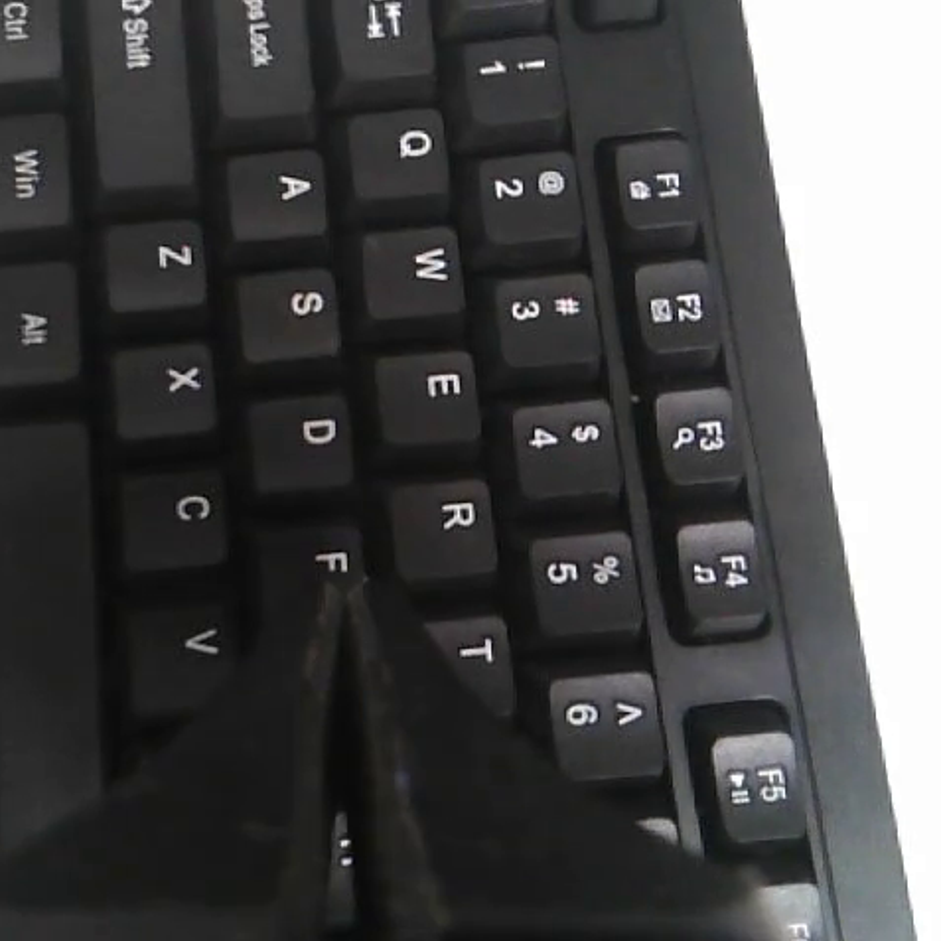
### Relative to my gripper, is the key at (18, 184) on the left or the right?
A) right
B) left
B

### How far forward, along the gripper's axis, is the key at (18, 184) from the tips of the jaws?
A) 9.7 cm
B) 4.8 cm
B

